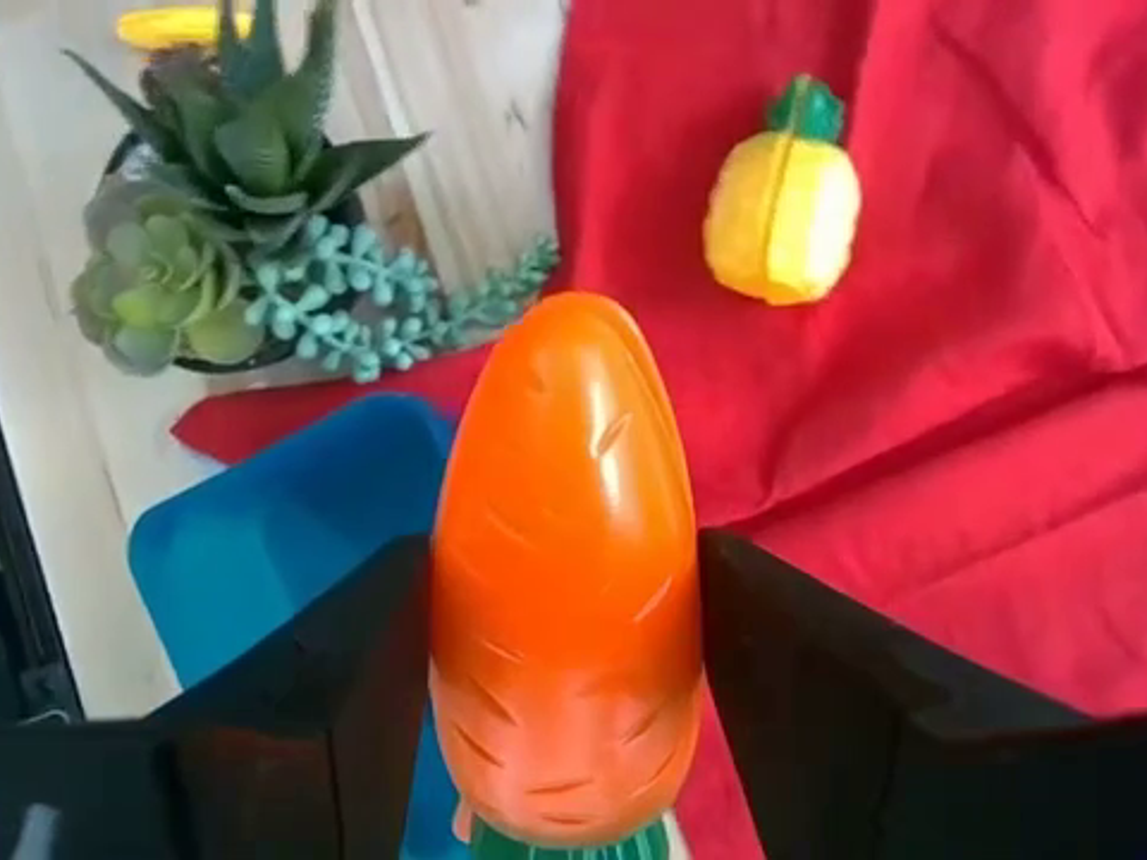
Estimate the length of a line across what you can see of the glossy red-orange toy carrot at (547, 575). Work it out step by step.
True size: about 3.2 cm
Endpoints: (431, 575), (698, 575)
Apparent size = 698 - 431 = 267 px
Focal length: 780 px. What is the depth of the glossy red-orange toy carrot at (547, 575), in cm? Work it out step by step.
Depth = focal length * true size / apparent size = 780 * 3.2 / 267 = 9.3 cm
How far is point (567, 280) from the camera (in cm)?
29.5
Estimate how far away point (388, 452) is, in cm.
31.5
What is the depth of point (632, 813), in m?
0.093
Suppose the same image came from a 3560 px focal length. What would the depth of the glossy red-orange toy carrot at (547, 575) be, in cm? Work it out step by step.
Depth = focal length * true size / apparent size = 3560 * 3.2 / 267 = 42.7 cm
